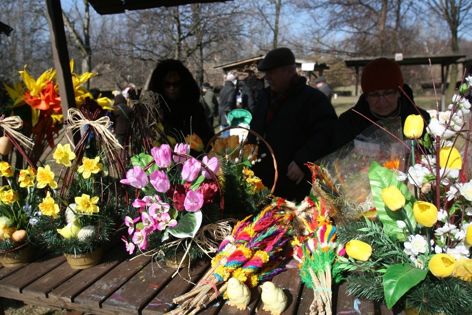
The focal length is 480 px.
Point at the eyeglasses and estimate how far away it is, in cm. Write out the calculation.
Location: (384, 95)
Opposite edges: (367, 97), (396, 93)
Apparent size = sqrt((396 - 367)^2 + (97 - 93)^2) = 29 px
Actual size: about 12.6 cm
Distance = focal length * actual size / apparent size = 480 * 12.6 / 29 = 208.6 cm
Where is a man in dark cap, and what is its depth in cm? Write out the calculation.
Location: (290, 125)
Opposite edges: (285, 47), (296, 201)
Apparent size = sqrt((296 - 285)^2 + (201 - 47)^2) = 154 px
Actual size: about 81.0 cm
Distance = focal length * actual size / apparent size = 480 * 81.0 / 154 = 252.5 cm
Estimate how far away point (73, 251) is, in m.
1.720
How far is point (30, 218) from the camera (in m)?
1.836
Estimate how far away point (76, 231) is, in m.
1.723
